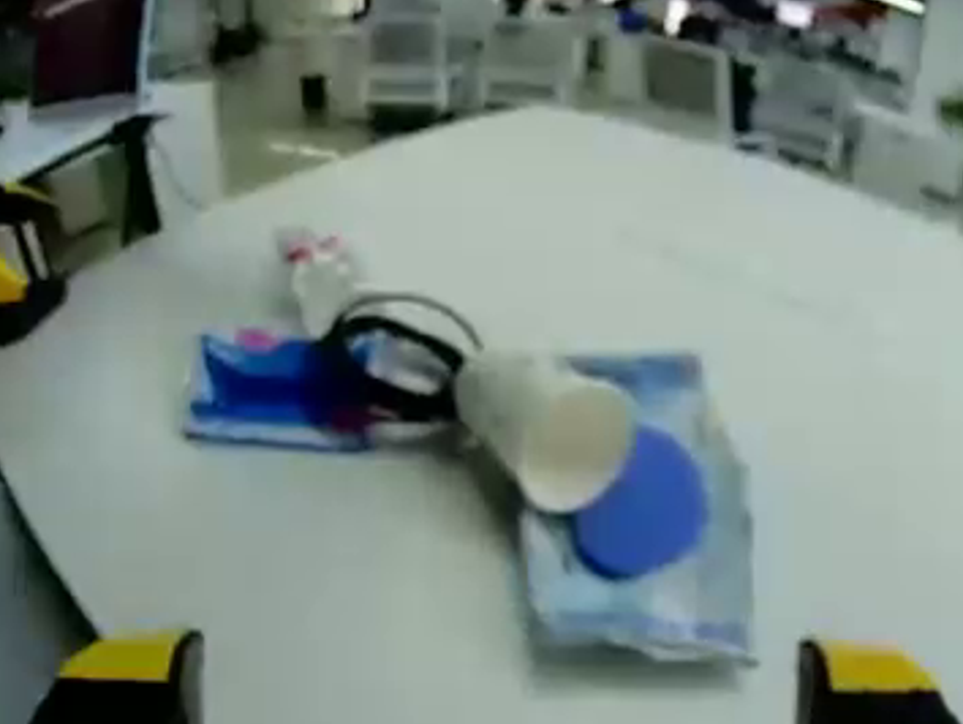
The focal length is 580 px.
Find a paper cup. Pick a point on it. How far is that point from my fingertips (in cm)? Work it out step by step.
Where the fingertips would meet: pixel (537, 623), depth ≈ 12.8 cm
Paper cup: pixel (556, 425), depth ≈ 25.5 cm
Forward = object depth - fingertip depth = 25.5 - 12.8 = 12.7 cm
Right of the fingertips ≈ 1.8 cm
Down from the fingertips ≈ -3.8 cm
Total distance = √(forward² + right² + down²) = √(12.7² + 1.8² + (-3.8)²) = 13.4 cm
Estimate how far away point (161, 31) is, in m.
3.865
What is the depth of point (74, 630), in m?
0.232
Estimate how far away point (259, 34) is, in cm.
430.2
